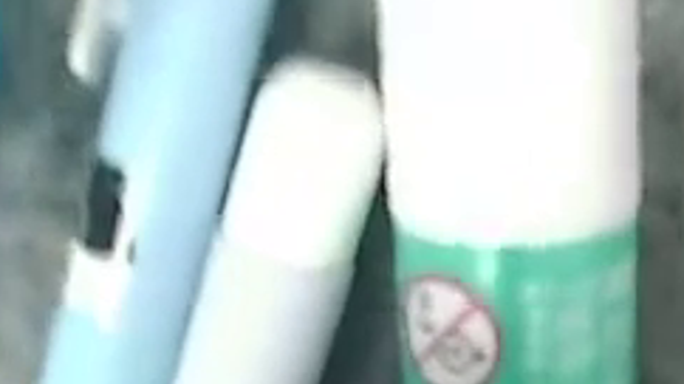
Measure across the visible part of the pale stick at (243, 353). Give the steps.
Actual size ≈ 1.2 cm
Edge pixels: (188, 338), (321, 376)
Size in the image = √((321 - 188)² + (376 - 338)²) = 138 px
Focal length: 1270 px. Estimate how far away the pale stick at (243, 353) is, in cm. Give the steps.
Depth = focal length × actual size / size in the image = 1270 × 1.2 / 138 = 11.0 cm
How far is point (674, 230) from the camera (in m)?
0.112
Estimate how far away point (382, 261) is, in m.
0.114
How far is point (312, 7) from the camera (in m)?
0.106
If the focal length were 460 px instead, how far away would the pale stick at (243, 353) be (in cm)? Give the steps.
Depth = focal length × actual size / size in the image = 460 × 1.2 / 138 = 4.0 cm
